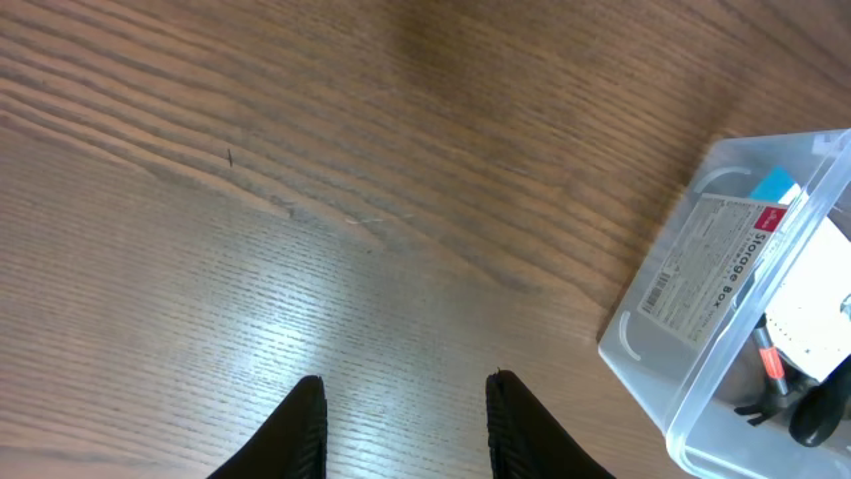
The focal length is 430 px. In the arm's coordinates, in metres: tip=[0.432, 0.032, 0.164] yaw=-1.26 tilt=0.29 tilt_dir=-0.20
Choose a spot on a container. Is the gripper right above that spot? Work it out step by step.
Container: at (689, 371)
Where the gripper would land: (385, 238)
Gap right in the picture ≈ 0.143 m
Gap up in the picture ≈ -0.050 m
Picture right, in the arm's axes = (cos(yaw), sin(yaw)) = (cos(-1.26), sin(-1.26)) = (0.306, -0.952)
Picture up, in the arm's axes = (-sin(yaw), cos(yaw)) = (0.952, 0.306)
Move = gap right × picture right + gap up × picture up = 0.143 × (0.306, -0.952) + (-0.050) × (0.952, 0.306) = (-0.004, -0.151) m
New position = tip + move = (0.432, 0.032) + (-0.004, -0.151) = (0.428, -0.119) m
Distance to move = √((-0.004)² + (-0.151)²) = 0.151 m
Lined up (within 0.02 m)? 0.151 ≥ 0.02, so no
